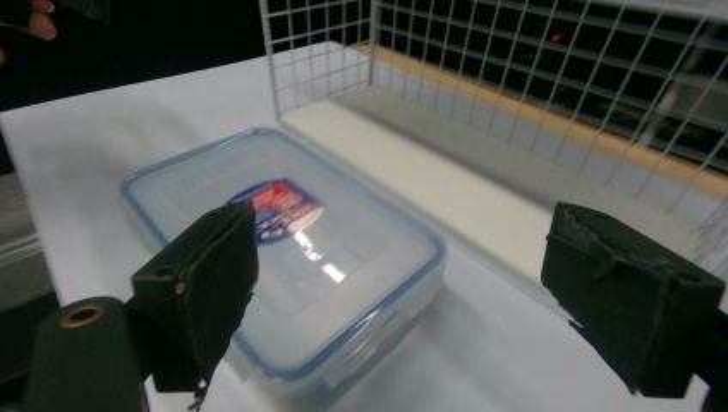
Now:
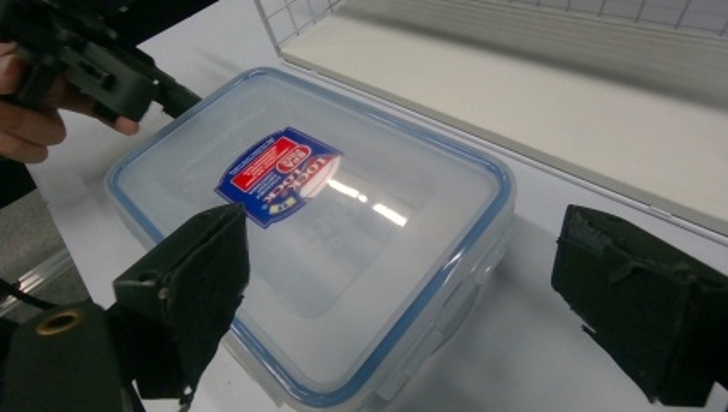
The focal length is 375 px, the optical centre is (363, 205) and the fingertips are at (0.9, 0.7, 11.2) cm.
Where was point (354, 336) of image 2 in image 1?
[311, 336]
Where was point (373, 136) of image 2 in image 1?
[349, 198]
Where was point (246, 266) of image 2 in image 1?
[255, 264]
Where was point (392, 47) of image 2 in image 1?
[372, 137]
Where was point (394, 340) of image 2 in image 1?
[342, 342]
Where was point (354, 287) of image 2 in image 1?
[316, 303]
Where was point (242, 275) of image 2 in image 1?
[252, 272]
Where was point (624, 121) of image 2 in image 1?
[532, 231]
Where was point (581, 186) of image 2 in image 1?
[495, 273]
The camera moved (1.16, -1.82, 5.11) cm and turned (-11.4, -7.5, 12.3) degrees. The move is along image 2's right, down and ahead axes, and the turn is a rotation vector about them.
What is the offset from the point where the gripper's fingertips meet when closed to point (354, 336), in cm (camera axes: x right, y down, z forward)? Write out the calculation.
Match in image 1: (311, 336)
Lens distortion: small
Without the rotation = (311, 336) rotated by (11.4, 7.5, -12.3) degrees = (381, 259)
Disparity in y = 259 - 336 = -77 px
Pixels from centre = 259 - 205 = 54 px
Depth = (focal length * move down - pixels from centre * move ahead) / disparity = (375 * (-1.82) - 54 * 5.11) / (-77) = (-682.5 - 275.94) / (-77) = -958.44 / (-77) = 12.4 cm
Right of the camera = (x - centre x) * depth / focal length = (354 - 363) * 12.4 / 375 = -0.3 cm
Down from the camera = (y - centre y) * depth / focal length = (336 - 205) * 12.4 / 375 = 4.3 cm
From the fingertips = (right, down, depth) - fingertips = (-0.3, 4.3, 12.4) - (0.9, 0.7, 11.2) = (-1.2, 3.6, 1.2) cm
Is that point where the fingertips would close? no
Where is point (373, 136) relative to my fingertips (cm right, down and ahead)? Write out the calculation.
Match in image 1: (349, 198)
Lens distortion: small
Without the rotation = (349, 198) rotated by (11.4, 7.5, -12.3) degrees = (389, 120)
Disparity in x = 389 - 373 = 16 px
Pixels from centre = 389 - 363 = 26 px
Depth = (focal length * move right - pixels from centre * move ahead) / disparity = (375 * 1.16 - 26 * 5.11) / 16 = (435 - 132.86) / 16 = 302.14 / 16 = 18.9 cm
Right of the camera = (x - centre x) * depth / focal length = (373 - 363) * 18.9 / 375 = 0.5 cm
Down from the camera = (y - centre y) * depth / focal length = (136 - 205) * 18.9 / 375 = -3.5 cm
From the fingertips = (right, down, depth) - fingertips = (0.5, -3.5, 18.9) - (0.9, 0.7, 11.2) = (-0.4, -4.2, 7.7) cm
Is that point where the fingertips would close? no
